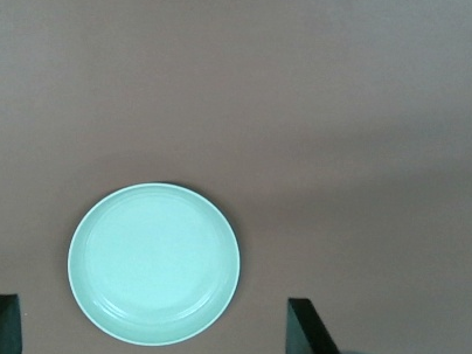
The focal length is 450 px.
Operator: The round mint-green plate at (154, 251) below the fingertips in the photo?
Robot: No.
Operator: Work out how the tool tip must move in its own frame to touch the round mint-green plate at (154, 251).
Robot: 2.5 cm to the left, 11.3 cm down, 36.6 cm forward.
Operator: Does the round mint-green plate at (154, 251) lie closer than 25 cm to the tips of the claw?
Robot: No.
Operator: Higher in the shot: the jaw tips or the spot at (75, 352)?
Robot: The jaw tips.
